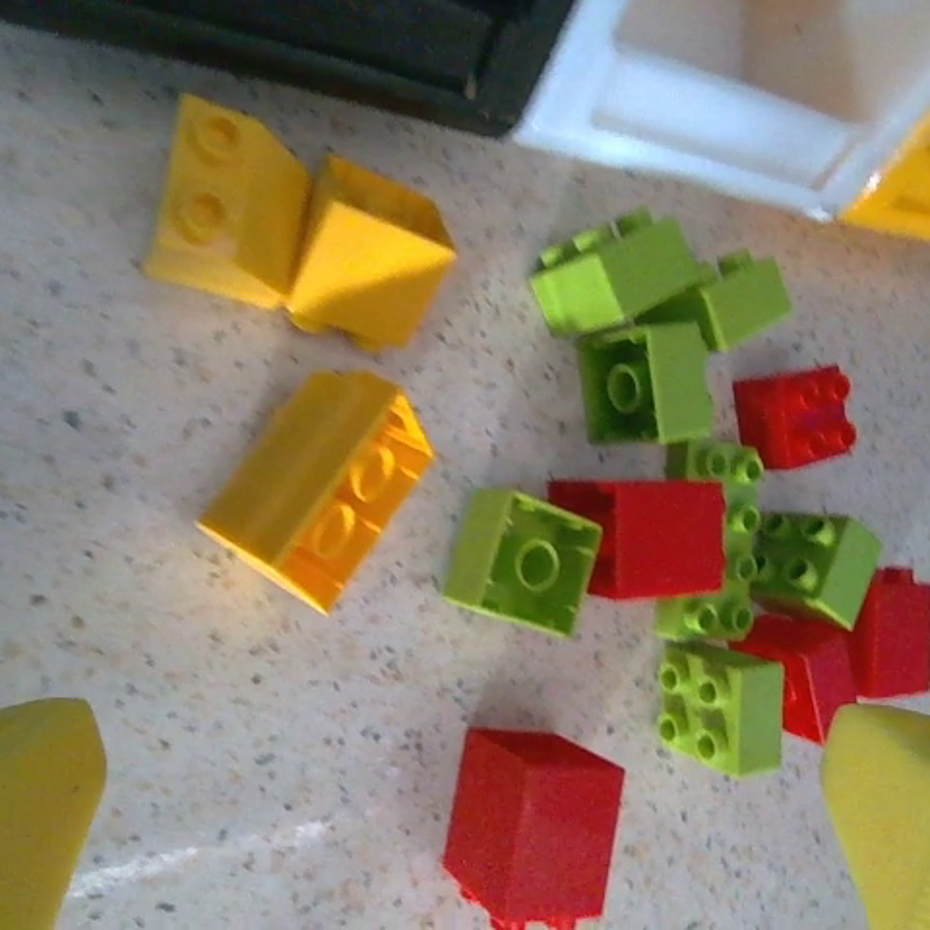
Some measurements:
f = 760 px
Would a gripper moving from the red block seen at (x=533, y=822) to the red lego seen at (x=791, y=415) need to go rightward in the frame?
1. no
2. yes
2
Which way would you flick the red lego seen at (x=791, y=415), left or right from the camera's view, to shrink its gap to the red block seen at (x=533, y=822)?
1. right
2. left
2
